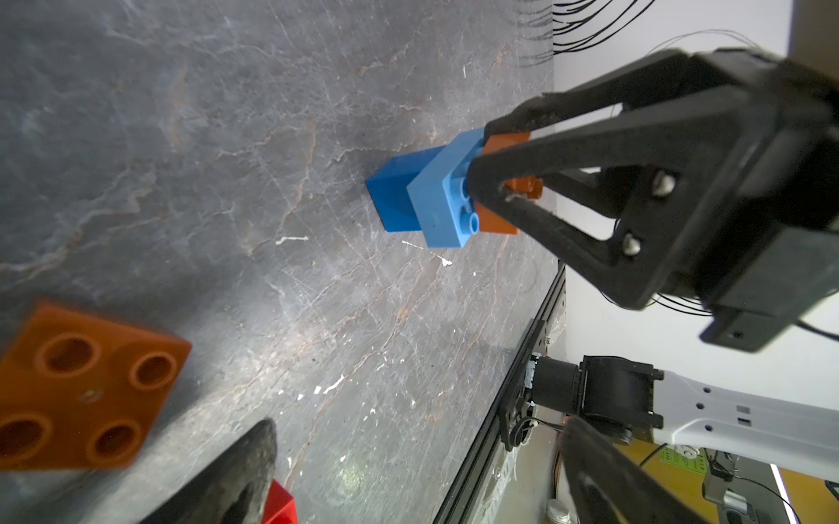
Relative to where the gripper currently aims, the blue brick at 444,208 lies 1.2 cm to the right and 5.1 cm up.
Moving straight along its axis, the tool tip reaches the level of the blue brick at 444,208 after 6.2 cm.
